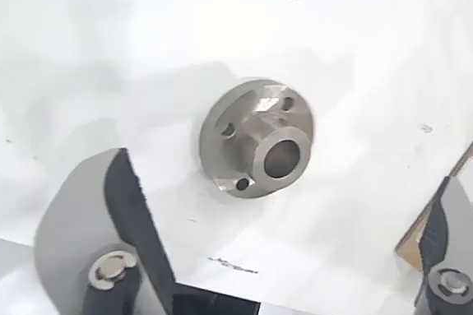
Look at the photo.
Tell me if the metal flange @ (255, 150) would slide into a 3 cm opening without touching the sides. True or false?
false
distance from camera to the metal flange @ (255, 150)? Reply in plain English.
Approximately 15.9 cm.
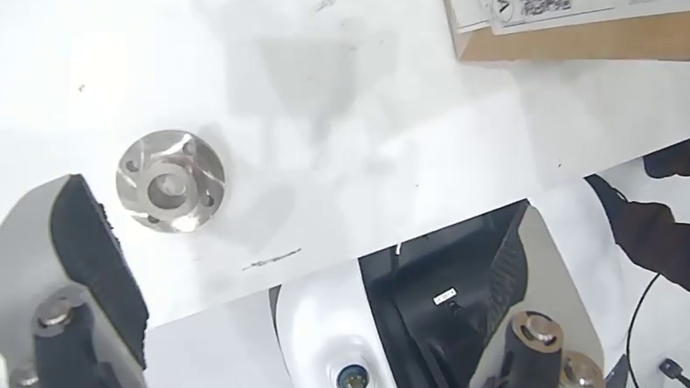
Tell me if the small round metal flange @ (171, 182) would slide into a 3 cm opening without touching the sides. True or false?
false
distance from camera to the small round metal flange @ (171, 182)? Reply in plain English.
Approximately 21.8 cm.
